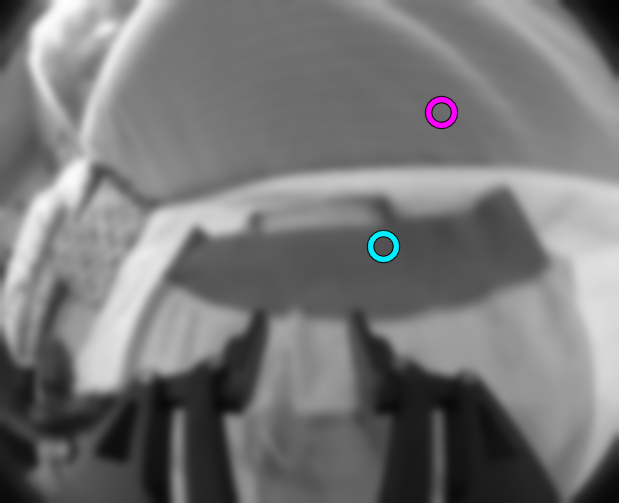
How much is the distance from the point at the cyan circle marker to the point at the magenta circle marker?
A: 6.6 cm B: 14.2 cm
B
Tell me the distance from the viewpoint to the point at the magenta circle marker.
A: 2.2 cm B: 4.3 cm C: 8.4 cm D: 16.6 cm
D
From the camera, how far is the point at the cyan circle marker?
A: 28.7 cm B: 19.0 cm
B
